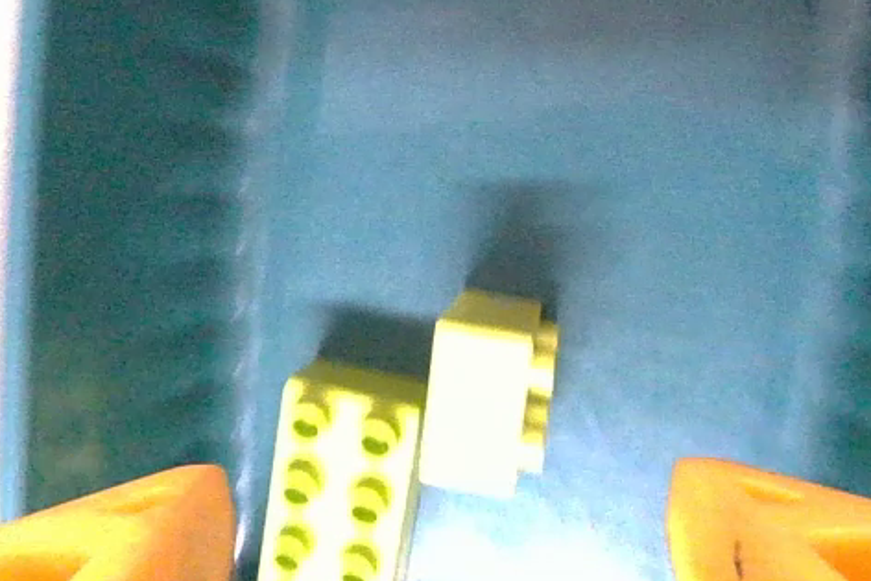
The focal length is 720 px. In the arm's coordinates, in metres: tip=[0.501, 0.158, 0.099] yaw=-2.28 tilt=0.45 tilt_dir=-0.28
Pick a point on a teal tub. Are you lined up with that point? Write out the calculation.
Teal tub: pixel (124, 146)
Spot straight below the gripper: (495, 396)
Gap right in the image ≈ -0.069 m
Gap up in the image ≈ 0.050 m
Image right, in the arm's axes = (cos(yaw), sin(yaw)) = (cos(-2.28), sin(-2.28)) = (-0.651, -0.759)
Image up, in the arm's axes = (-sin(yaw), cos(yaw)) = (0.759, -0.651)
Move = gap right × image right + gap up × image up = -0.069 × (-0.651, -0.759) + 0.050 × (0.759, -0.651) = (0.083, 0.020) m
New position = tip + move = (0.501, 0.158) + (0.083, 0.020) = (0.584, 0.178) m
Length of the move = √(0.083² + 0.020²) = 0.085 m
Lined up (within 0.02 m)? 0.085 ≥ 0.02, so no
